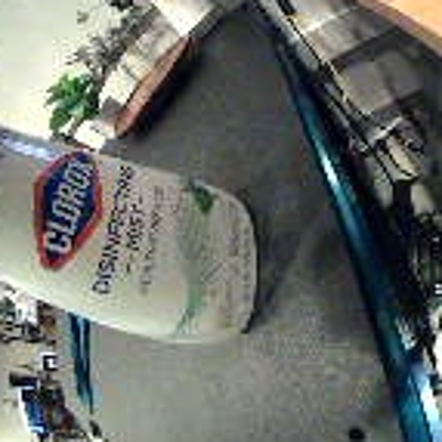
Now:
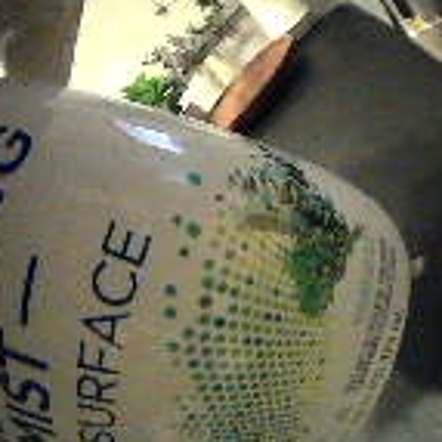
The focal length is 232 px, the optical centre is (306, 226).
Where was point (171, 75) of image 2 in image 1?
[90, 74]
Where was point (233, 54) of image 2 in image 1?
[150, 47]
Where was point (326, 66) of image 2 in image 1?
[211, 64]
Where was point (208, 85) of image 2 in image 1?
[123, 79]
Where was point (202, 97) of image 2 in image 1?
[118, 91]
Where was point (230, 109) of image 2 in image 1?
[138, 102]
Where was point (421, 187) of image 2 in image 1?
[235, 158]
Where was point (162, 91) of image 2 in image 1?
[82, 88]
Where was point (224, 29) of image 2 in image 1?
[141, 26]
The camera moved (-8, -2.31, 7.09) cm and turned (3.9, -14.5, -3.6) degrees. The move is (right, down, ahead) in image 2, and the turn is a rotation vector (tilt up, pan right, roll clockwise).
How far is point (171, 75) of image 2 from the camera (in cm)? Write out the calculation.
Match in image 1: (90, 74)
Lens distortion: too large to triangulate
Depth by eye ≈ 42.8 cm
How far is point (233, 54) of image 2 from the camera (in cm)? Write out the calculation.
Match in image 1: (150, 47)
Lens distortion: too large to triangulate
Depth by eye ≈ 52.4 cm
